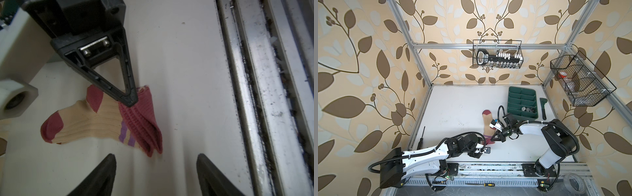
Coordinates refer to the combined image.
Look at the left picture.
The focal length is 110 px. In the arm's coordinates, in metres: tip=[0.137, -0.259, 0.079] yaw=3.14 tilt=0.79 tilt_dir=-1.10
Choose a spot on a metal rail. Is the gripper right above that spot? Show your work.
Metal rail: at (254, 101)
Where the gripper would land: (176, 146)
Gap right in the picture: about 0.096 m
Gap up in the picture: about 0.052 m
Picture right, in the arm's axes = (cos(yaw), sin(yaw)) = (cos(3.14), sin(3.14)) = (-1.000, 0.002)
Picture up, in the arm's axes = (-sin(yaw), cos(yaw)) = (-0.002, -1.000)
Move = gap right * picture right + gap up * picture up = 0.096 * (-1.000, 0.002) + 0.052 * (-0.002, -1.000) = (-0.096, -0.052) m
Goal = tip + move = (0.137, -0.259) + (-0.096, -0.052) = (0.041, -0.311) m
Length of the move = sqrt((-0.096)^2 + (-0.052)^2) = 0.109 m
Lined up (within 0.02 m)? 0.109 >= 0.02, so no
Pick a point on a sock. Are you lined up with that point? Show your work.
Sock: at (95, 123)
Where the gripper would land: (176, 146)
Gap right in the picture: about -0.162 m
Gap up in the picture: about 0.031 m
Picture right, in the arm's axes = (cos(yaw), sin(yaw)) = (cos(3.14), sin(3.14)) = (-1.000, 0.002)
Picture up, in the arm's axes = (-sin(yaw), cos(yaw)) = (-0.002, -1.000)
Move = gap right * picture right + gap up * picture up = -0.162 * (-1.000, 0.002) + 0.031 * (-0.002, -1.000) = (0.162, -0.031) m
Goal = tip + move = (0.137, -0.259) + (0.162, -0.031) = (0.299, -0.290) m
Length of the move = sqrt(0.162^2 + (-0.031)^2) = 0.165 m
Lined up (within 0.02 m)? 0.165 >= 0.02, so no
